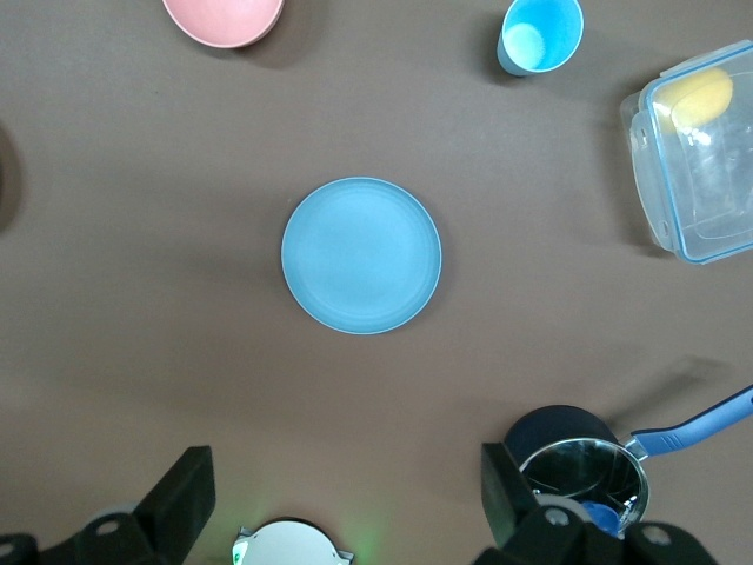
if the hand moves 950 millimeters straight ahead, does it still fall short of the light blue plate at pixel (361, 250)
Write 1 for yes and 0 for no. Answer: 0
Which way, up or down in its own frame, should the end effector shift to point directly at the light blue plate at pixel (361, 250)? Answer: up
